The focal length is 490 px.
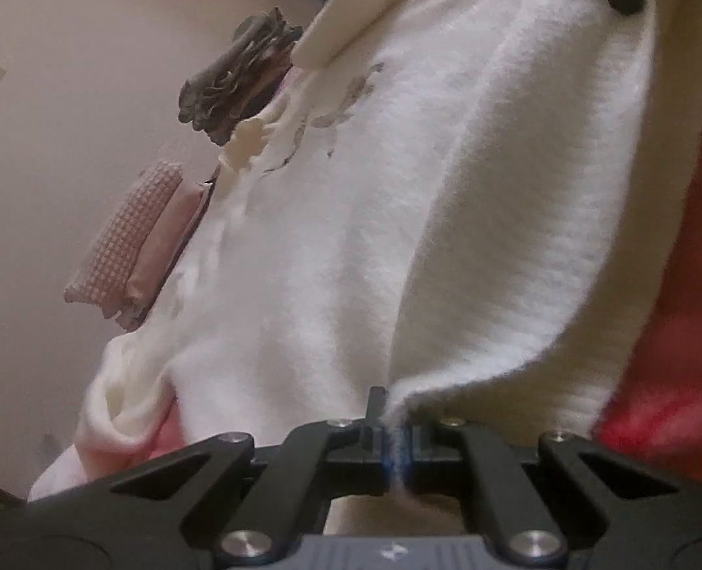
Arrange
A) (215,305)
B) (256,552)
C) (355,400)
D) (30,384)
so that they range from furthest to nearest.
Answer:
(30,384) → (215,305) → (355,400) → (256,552)

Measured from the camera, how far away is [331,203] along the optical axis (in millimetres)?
291

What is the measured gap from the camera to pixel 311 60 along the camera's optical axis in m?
0.51

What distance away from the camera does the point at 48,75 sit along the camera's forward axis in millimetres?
1435

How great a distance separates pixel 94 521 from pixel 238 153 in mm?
585

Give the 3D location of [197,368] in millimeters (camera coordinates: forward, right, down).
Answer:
(326, -108, 58)

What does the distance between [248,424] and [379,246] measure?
10.6cm

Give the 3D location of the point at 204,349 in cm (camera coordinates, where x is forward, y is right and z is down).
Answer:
(34.0, -10.6, 4.6)

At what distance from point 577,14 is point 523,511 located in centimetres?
16.9

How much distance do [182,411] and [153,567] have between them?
262 millimetres

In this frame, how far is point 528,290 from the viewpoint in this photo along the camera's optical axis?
0.422ft

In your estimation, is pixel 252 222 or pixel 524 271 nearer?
pixel 524 271

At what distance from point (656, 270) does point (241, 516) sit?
4.75 inches

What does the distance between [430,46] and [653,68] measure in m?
0.20

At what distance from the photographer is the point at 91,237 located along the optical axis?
160.8 cm

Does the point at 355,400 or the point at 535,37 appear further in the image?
the point at 355,400

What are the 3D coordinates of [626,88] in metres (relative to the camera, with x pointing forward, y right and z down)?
(0.128, 0.086, -0.063)

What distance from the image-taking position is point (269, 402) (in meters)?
0.22

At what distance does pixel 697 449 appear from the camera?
90mm

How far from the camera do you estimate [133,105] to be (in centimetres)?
158.5

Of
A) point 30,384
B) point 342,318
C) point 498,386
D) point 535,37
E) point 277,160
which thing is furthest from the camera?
point 30,384

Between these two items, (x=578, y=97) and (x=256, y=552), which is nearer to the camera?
(x=256, y=552)

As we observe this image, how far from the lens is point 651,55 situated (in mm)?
126
